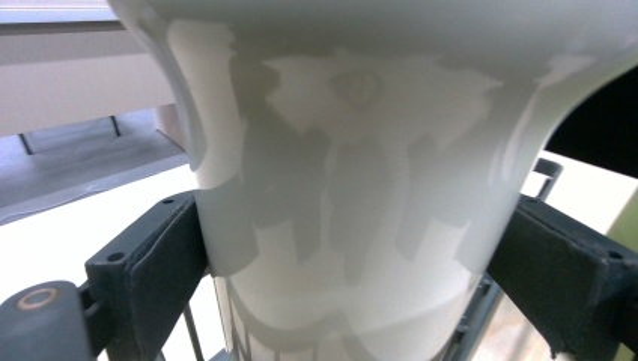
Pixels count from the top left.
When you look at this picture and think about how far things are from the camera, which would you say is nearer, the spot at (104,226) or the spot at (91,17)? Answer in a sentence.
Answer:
It's the spot at (104,226).
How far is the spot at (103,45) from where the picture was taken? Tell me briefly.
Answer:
Close to 126.4 centimeters.
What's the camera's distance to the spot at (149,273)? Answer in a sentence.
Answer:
The camera is 6.5 centimeters from the spot at (149,273).
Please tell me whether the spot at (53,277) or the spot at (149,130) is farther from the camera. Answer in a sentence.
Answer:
I'd go with the spot at (149,130).
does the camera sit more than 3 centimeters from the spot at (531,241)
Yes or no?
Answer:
Yes
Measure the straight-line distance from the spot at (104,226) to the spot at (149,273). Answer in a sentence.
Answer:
It comes to 28.2 centimeters.
